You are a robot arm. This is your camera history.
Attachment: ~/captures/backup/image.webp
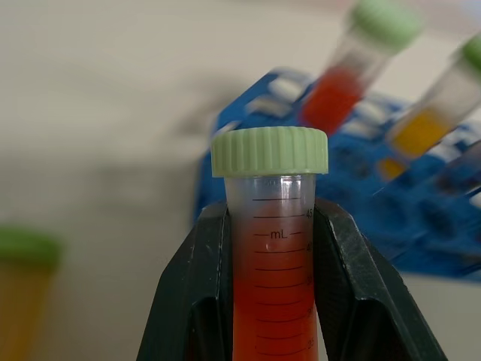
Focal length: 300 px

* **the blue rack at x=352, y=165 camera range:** 0.190 m.
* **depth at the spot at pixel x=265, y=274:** 0.080 m.
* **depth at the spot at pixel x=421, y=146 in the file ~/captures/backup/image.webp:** 0.203 m.
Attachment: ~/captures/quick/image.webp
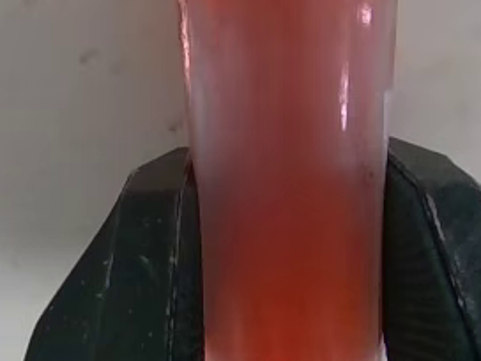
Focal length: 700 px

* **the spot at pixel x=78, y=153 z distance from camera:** 0.109 m.
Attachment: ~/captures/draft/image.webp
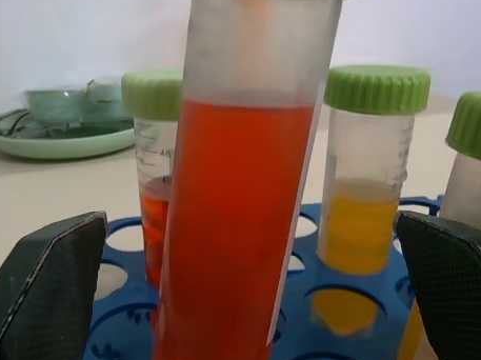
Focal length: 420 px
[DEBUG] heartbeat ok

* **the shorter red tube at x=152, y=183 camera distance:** 0.140 m.
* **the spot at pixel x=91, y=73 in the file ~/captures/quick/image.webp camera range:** 0.105 m.
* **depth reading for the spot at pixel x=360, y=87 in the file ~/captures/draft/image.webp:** 0.135 m.
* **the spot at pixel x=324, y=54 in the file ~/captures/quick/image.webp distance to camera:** 0.076 m.
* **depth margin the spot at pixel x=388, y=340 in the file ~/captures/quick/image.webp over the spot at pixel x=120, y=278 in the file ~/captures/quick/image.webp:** 0.020 m.
